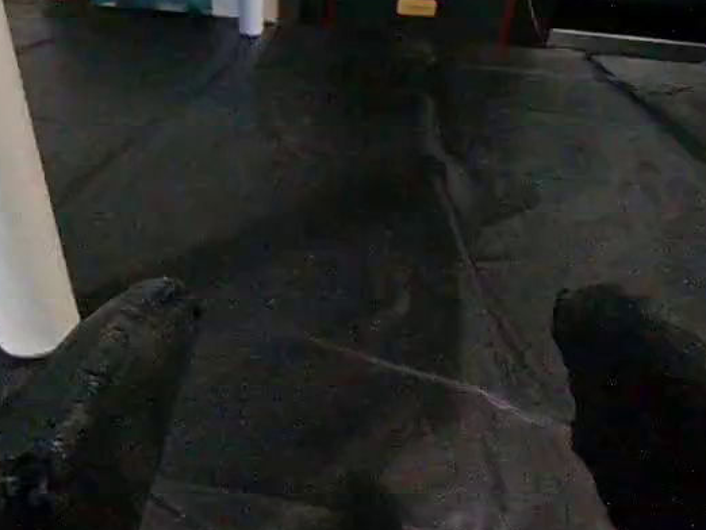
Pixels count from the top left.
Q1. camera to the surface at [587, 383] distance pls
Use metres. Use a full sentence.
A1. The depth of the surface at [587, 383] is 0.085 metres.

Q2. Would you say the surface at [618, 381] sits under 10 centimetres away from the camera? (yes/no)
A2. yes

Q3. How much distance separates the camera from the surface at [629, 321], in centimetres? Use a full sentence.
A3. From the viewpoint of this photo, the surface at [629, 321] is 7.9 centimetres away.

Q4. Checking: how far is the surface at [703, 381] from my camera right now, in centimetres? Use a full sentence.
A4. From the lens, the surface at [703, 381] is about 6.7 centimetres away.

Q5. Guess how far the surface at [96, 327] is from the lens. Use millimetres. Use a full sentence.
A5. The camera sees the surface at [96, 327] at a depth of 73 millimetres.

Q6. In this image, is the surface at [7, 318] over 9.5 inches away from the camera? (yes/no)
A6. no

